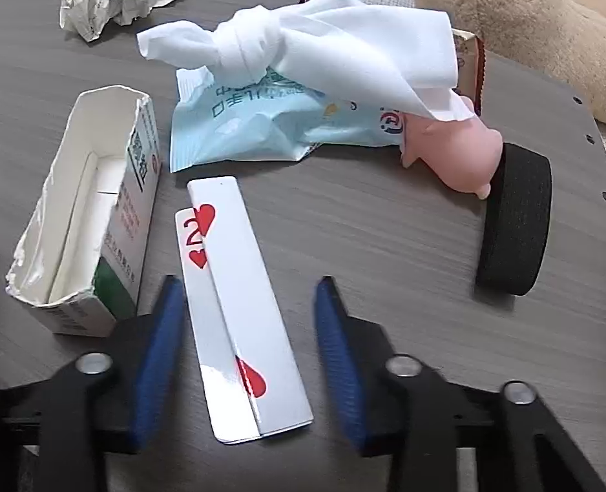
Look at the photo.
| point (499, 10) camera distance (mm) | 280 |
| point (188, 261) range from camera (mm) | 131 |
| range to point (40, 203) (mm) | 95 |
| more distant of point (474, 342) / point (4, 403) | point (474, 342) |
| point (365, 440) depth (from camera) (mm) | 70 |
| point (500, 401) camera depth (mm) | 74 |
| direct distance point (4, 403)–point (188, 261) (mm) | 79 |
